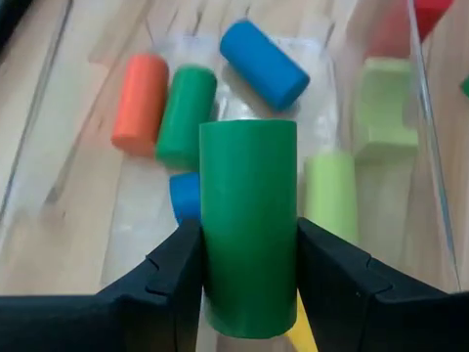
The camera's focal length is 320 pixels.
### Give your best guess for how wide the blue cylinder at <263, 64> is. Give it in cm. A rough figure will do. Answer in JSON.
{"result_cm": 3}

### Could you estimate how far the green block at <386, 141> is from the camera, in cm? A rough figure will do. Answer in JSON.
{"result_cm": 18}

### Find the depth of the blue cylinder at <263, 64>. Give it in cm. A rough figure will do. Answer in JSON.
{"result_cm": 20}

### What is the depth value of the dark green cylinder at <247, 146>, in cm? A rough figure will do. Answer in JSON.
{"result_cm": 8}

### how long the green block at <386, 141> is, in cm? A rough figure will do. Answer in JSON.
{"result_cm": 6}

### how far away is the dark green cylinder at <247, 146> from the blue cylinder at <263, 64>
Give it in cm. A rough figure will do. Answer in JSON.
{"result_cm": 14}

